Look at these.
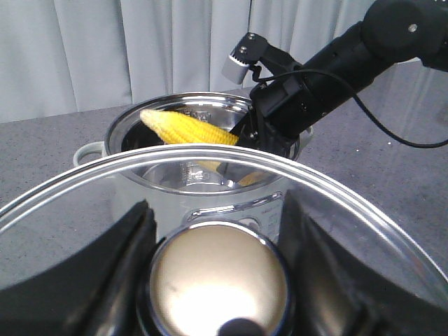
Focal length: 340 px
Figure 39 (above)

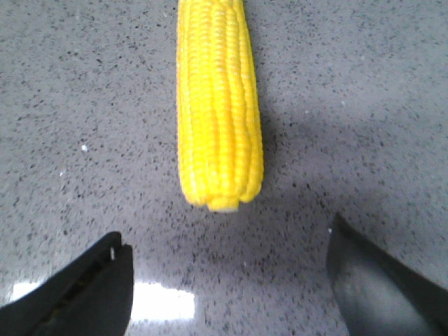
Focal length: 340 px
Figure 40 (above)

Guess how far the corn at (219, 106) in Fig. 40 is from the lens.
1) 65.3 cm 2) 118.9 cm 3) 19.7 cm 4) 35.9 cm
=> 3) 19.7 cm
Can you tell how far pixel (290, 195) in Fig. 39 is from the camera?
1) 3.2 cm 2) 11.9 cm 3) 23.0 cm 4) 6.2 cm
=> 2) 11.9 cm
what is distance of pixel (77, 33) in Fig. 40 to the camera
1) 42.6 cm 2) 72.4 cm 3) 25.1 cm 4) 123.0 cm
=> 3) 25.1 cm
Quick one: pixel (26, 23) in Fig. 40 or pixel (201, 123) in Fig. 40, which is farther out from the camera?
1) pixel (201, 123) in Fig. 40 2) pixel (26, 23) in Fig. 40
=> 2) pixel (26, 23) in Fig. 40
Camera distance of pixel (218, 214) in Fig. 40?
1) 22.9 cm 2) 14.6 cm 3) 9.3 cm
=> 1) 22.9 cm
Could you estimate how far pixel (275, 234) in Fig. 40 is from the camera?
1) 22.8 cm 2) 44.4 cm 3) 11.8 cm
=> 1) 22.8 cm
